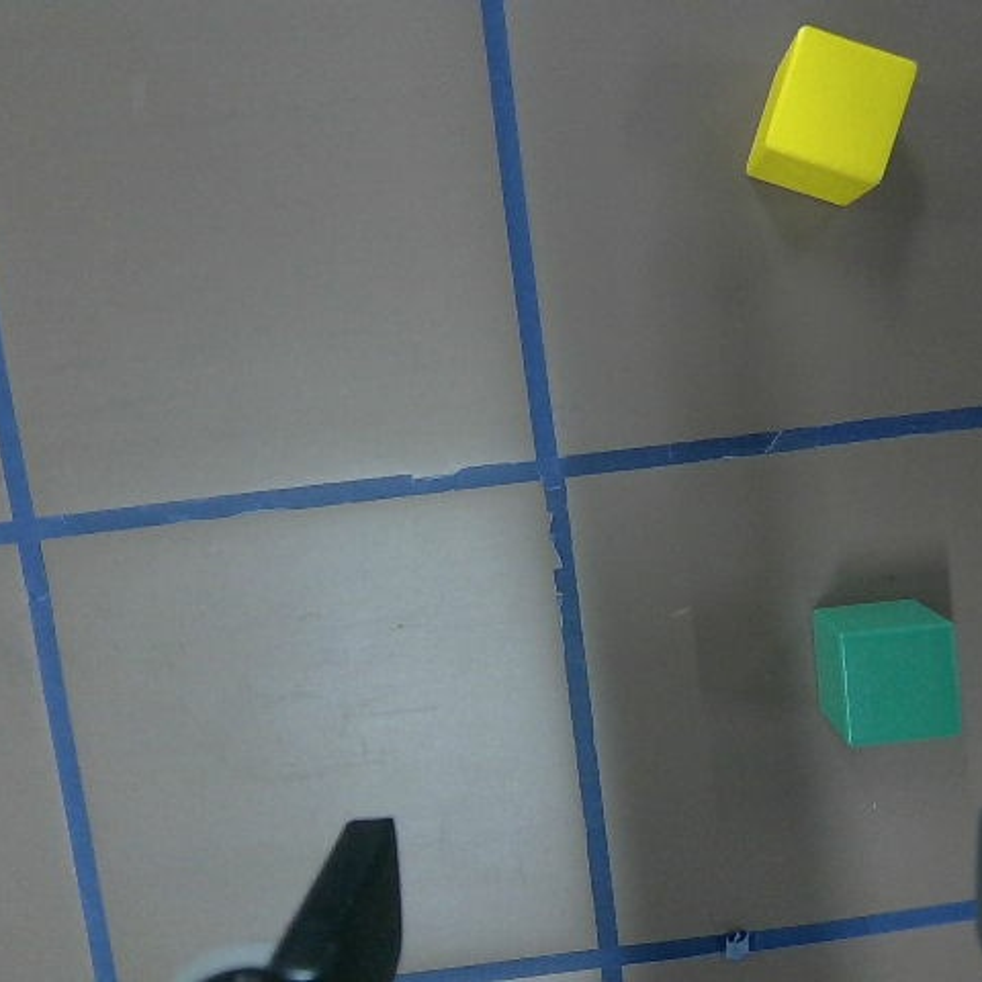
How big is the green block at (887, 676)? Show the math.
Real size ≈ 6.1 cm
Edges: (880, 602), (894, 740)
Size in pixels = √((894 - 880)² + (740 - 602)²) = 139 px
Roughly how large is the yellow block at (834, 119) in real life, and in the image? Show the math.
Real size ≈ 5.2 cm
Edges: (768, 97), (892, 138)
Size in pixels = √((892 - 768)² + (138 - 97)²) = 131 px
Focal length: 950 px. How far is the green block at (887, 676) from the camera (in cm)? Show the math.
Distance = focal length × real size / size in pixels = 950 × 6.1 / 139 = 41.7 cm
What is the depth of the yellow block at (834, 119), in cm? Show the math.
Distance = focal length × real size / size in pixels = 950 × 5.2 / 131 = 37.7 cm
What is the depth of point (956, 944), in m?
0.463
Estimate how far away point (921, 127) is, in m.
0.422
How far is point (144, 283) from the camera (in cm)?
41.9
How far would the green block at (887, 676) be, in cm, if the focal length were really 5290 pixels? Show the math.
Distance = focal length × real size / size in pixels = 5290 × 6.1 / 139 = 232.2 cm
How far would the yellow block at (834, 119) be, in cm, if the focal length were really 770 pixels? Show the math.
Distance = focal length × real size / size in pixels = 770 × 5.2 / 131 = 30.6 cm
